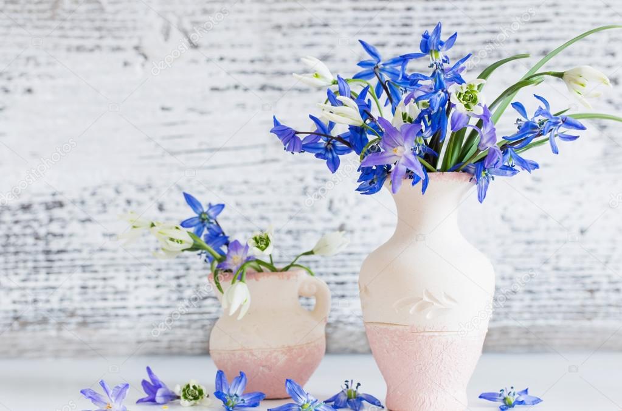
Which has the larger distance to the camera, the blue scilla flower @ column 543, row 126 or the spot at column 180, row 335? Depth comparison of the blue scilla flower @ column 543, row 126 and the spot at column 180, row 335: the farther is the spot at column 180, row 335.
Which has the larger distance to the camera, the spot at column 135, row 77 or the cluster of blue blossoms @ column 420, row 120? Depth comparison of the spot at column 135, row 77 and the cluster of blue blossoms @ column 420, row 120: the farther is the spot at column 135, row 77.
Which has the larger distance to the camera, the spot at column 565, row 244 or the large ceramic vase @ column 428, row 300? Depth comparison of the spot at column 565, row 244 and the large ceramic vase @ column 428, row 300: the farther is the spot at column 565, row 244.
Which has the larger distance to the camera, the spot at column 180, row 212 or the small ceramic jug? Depth comparison of the spot at column 180, row 212 and the small ceramic jug: the farther is the spot at column 180, row 212.
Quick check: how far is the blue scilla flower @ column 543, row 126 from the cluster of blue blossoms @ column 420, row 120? The segment joining the blue scilla flower @ column 543, row 126 and the cluster of blue blossoms @ column 420, row 120 has a length of 5.4 cm.
